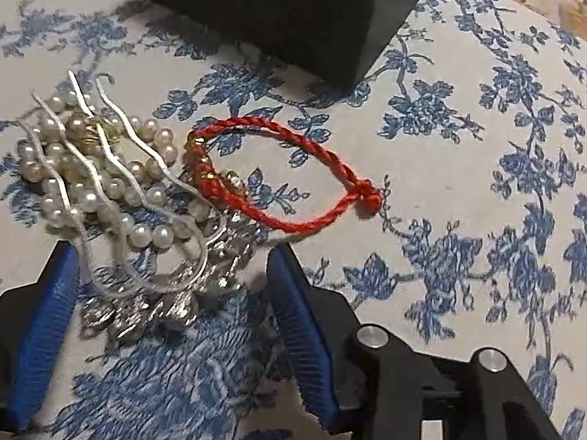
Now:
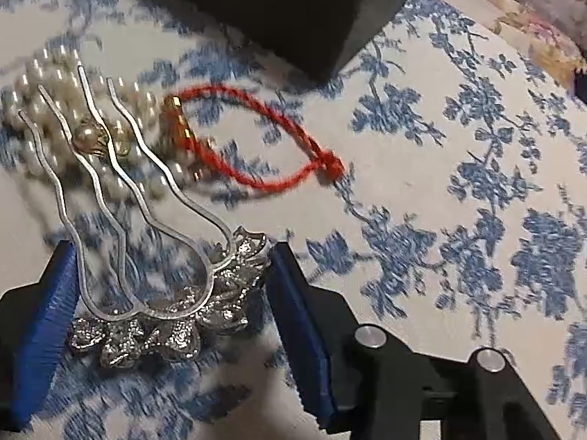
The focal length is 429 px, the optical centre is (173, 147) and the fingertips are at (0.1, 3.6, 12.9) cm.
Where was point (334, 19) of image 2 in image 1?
[350, 20]
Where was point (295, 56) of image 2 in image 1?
[316, 65]
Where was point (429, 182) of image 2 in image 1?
[471, 182]
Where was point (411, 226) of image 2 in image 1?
[455, 235]
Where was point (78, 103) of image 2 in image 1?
[94, 148]
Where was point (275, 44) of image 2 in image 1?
[294, 55]
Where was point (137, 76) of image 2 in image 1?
[152, 112]
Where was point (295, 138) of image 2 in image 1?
[324, 158]
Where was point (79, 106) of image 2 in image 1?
[95, 151]
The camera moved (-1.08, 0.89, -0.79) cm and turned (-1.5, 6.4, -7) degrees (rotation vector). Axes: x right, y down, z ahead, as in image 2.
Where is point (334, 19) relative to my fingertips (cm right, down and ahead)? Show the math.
Same point in image 1: (350, 20)
Lens distortion: too large to triangulate
Depth ≈ 16.7 cm
Right of the camera ≈ 6.9 cm
Down from the camera ≈ -5.4 cm
From the fingertips = (right, down, depth) - fingertips = (6.9, -5.4, 16.7) - (0.1, 3.6, 12.9) = (6.8, -9.0, 3.8) cm
Between the fingers? no
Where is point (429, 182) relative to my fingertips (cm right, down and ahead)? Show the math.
Same point in image 1: (471, 182)
Lens distortion: too large to triangulate
Depth ≈ 16.3 cm
Right of the camera ≈ 11.2 cm
Down from the camera ≈ 1.5 cm
From the fingertips = (right, down, depth) - fingertips = (11.2, 1.5, 16.3) - (0.1, 3.6, 12.9) = (11.1, -2.1, 3.4) cm
Between the fingers? no
